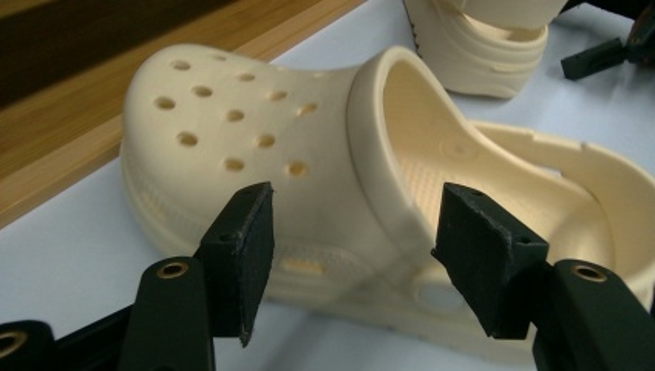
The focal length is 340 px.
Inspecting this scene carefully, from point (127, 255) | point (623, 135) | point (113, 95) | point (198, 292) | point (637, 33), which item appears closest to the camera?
point (198, 292)

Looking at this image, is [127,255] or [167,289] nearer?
[167,289]

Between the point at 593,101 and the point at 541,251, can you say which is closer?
the point at 541,251

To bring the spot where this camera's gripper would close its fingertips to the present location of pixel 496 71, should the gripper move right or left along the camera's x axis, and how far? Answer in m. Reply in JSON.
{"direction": "right", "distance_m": 0.117}

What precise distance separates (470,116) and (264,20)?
0.628ft

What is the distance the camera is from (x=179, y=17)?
280 millimetres

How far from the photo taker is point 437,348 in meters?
0.169

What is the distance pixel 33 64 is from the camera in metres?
0.231

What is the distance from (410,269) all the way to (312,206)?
1.54 inches

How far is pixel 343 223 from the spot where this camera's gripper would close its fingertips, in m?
0.008

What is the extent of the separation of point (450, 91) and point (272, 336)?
0.750ft

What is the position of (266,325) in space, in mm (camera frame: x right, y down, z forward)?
(-30, 69, 166)

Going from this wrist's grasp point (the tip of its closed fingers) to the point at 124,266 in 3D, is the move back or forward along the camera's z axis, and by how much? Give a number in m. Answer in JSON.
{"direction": "forward", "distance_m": 0.058}

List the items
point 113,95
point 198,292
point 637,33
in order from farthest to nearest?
point 637,33
point 113,95
point 198,292

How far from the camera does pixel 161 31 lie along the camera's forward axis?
0.268 m

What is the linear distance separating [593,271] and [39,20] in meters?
0.362

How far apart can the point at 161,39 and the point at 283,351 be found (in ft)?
0.807

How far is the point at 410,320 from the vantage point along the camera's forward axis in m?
0.157

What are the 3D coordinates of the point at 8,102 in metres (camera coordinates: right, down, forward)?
(-0.202, -0.052, 0.211)

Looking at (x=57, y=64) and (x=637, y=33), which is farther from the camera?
(x=637, y=33)

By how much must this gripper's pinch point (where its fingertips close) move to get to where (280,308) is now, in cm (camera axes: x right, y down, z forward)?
(-3.4, 5.5, 5.8)

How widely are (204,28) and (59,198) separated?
0.171m

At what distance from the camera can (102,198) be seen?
0.622 feet

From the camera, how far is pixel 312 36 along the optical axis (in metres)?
0.295

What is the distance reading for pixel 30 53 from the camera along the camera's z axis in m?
0.235

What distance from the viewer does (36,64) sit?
0.231 m

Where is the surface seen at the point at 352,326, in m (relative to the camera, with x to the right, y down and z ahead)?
(0.013, 0.072, 0.170)
